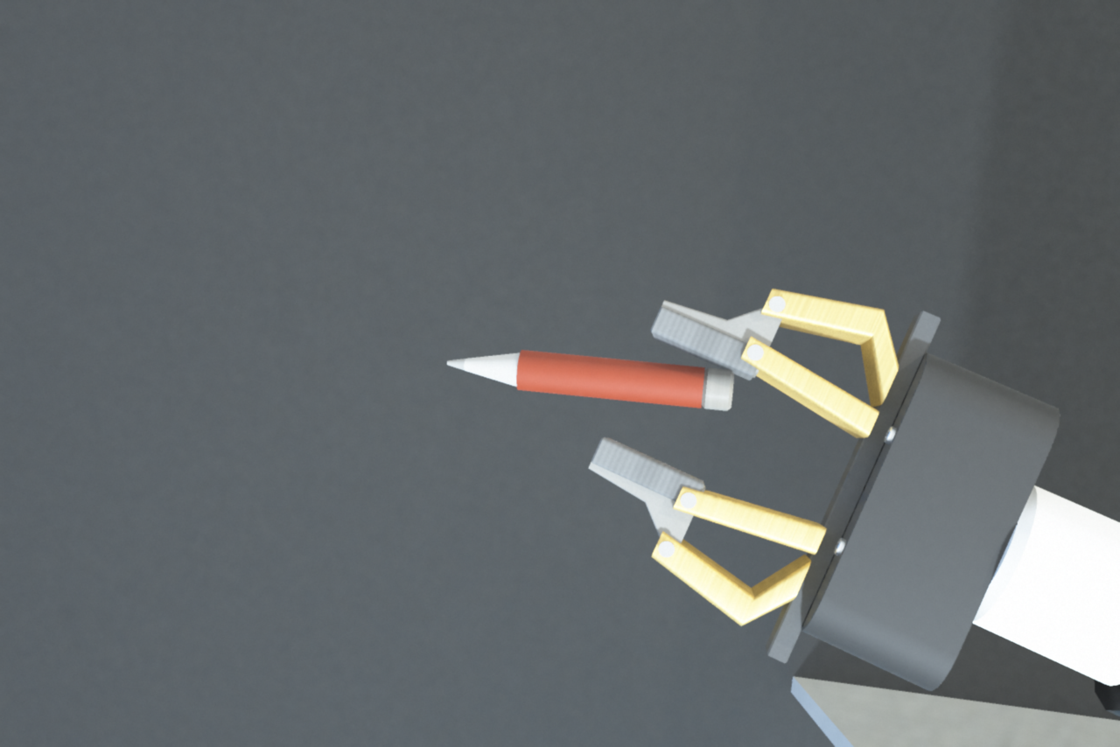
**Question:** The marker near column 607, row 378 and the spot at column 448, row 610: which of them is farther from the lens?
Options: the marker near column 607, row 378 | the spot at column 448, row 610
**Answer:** the spot at column 448, row 610

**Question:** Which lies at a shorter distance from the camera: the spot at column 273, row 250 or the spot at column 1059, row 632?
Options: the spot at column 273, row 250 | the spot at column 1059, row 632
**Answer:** the spot at column 1059, row 632

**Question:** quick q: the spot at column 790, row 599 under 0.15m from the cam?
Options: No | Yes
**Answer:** No

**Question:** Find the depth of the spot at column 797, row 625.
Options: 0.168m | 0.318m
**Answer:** 0.318m

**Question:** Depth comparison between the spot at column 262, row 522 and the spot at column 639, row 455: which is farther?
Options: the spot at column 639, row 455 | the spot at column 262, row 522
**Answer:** the spot at column 262, row 522

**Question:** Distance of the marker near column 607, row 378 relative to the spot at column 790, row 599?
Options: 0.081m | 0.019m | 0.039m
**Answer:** 0.081m

